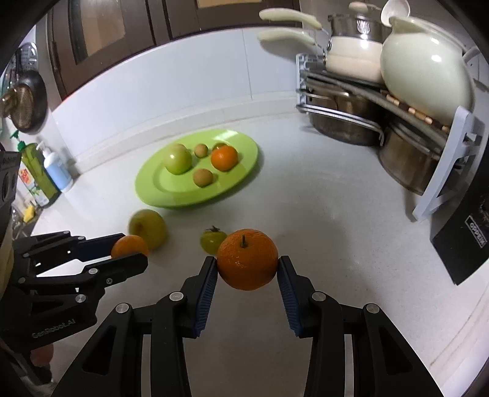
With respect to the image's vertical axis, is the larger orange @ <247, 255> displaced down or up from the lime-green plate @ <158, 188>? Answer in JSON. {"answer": "down"}
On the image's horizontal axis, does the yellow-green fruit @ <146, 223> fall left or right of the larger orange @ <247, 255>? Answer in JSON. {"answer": "left"}
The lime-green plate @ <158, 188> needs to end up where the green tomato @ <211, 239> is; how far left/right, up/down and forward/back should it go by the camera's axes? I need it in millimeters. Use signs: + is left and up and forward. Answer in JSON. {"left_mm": -108, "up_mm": -64, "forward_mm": -95}
